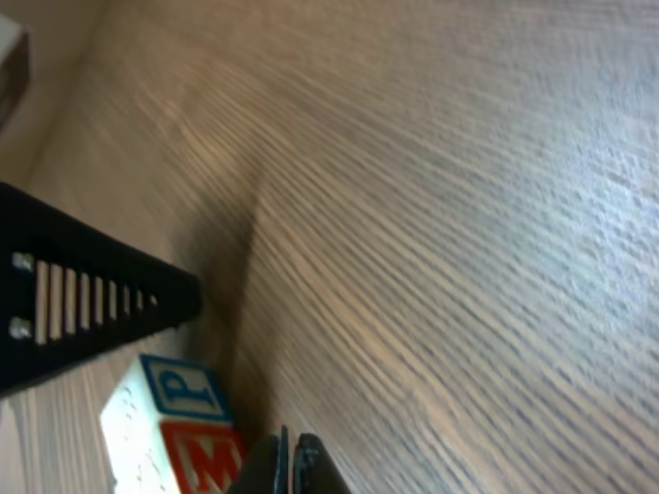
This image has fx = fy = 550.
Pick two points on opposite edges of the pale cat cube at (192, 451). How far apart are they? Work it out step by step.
Real size ≈ 4.1 cm
Opposite edges: (112, 467), (240, 443)
Size in pixels = √((240 - 112)² + (467 - 443)²) = 130 px
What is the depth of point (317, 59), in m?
0.20
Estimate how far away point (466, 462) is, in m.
0.12
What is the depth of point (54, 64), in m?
0.48
